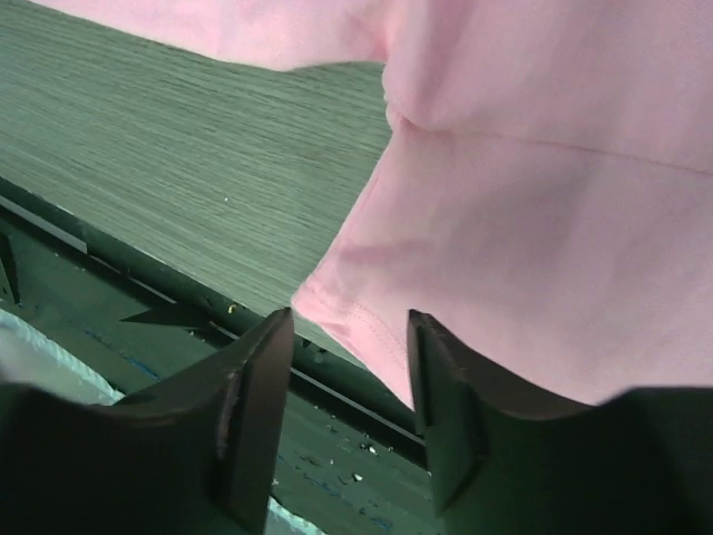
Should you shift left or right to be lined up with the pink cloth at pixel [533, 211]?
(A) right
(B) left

A

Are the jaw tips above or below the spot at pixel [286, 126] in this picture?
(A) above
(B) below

B

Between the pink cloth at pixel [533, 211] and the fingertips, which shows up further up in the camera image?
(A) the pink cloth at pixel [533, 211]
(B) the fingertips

A

